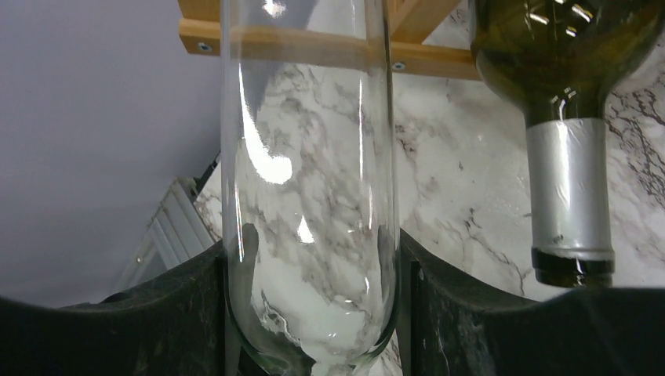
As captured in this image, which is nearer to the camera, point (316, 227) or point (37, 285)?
point (316, 227)

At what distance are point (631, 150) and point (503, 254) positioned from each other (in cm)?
9.5

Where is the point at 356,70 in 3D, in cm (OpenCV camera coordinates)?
(0.7, -3.6, 10.1)

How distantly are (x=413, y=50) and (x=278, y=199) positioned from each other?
0.130m

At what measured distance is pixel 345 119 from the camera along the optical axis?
0.099 metres

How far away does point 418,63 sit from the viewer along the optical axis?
189mm

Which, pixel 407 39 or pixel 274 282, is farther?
pixel 407 39

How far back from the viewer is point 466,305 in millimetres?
62

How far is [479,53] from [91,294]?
0.582 m

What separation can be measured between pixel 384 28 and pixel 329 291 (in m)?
0.084

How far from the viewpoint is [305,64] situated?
9.9cm

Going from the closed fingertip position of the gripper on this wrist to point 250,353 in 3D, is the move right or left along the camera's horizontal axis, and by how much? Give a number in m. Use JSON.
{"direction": "left", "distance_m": 0.019}

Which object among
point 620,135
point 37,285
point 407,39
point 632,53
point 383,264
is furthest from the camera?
point 37,285

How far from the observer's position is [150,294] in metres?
0.077

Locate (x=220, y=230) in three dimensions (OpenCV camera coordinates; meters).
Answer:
(-0.131, 0.047, 0.392)

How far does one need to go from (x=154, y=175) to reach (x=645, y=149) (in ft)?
1.534

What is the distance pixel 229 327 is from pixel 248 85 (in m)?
0.073

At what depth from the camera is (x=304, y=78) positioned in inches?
3.87

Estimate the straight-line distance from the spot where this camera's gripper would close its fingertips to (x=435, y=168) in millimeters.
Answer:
143

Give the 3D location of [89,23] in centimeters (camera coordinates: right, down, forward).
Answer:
(-19.9, -13.5, 27.3)

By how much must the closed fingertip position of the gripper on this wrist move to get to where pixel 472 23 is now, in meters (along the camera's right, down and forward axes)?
(0.073, -0.100, 0.015)

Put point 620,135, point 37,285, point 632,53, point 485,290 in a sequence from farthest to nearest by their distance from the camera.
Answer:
point 37,285 → point 620,135 → point 632,53 → point 485,290

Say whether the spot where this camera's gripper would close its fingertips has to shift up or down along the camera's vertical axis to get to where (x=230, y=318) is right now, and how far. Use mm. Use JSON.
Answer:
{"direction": "down", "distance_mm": 20}

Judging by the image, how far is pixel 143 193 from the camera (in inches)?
17.06

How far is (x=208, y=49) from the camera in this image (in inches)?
6.86

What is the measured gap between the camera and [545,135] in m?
0.144

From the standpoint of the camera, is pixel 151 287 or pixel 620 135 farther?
pixel 620 135
